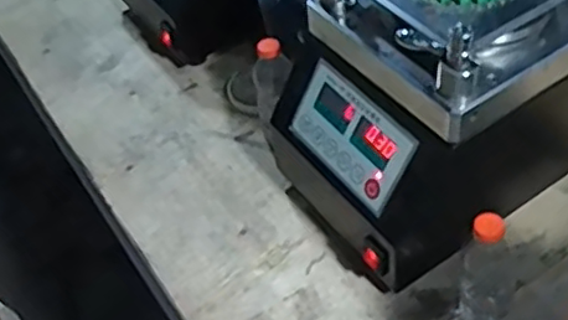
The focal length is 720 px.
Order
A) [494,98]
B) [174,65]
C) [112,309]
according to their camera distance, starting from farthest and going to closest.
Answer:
[112,309] > [174,65] > [494,98]

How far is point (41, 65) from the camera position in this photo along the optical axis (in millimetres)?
1127

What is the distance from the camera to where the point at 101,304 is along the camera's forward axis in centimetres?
149.0

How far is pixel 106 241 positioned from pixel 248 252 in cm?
83.7

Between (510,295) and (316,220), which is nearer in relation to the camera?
(510,295)

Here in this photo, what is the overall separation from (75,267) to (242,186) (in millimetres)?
844

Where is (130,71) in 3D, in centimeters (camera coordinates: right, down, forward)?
(-22.3, -13.0, 106.6)

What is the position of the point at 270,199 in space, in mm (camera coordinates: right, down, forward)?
(-15, 46, 862)

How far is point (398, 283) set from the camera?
0.75 metres

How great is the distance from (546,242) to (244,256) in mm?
330

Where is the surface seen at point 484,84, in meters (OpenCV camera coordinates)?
(0.168, -0.063, 0.594)

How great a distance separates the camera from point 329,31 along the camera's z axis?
72.7 centimetres

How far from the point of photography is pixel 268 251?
0.81m

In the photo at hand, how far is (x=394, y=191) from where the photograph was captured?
669mm

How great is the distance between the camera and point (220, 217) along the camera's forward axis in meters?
0.85

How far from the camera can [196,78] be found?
1.03 metres

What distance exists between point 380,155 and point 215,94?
38.1cm

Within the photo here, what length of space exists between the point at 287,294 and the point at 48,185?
4.347 feet

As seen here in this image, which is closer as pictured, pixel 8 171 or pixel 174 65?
pixel 174 65

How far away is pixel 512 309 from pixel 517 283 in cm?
3.2

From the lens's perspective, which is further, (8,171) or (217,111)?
(8,171)

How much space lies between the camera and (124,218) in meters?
0.86

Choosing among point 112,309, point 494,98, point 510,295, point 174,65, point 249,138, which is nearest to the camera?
point 494,98
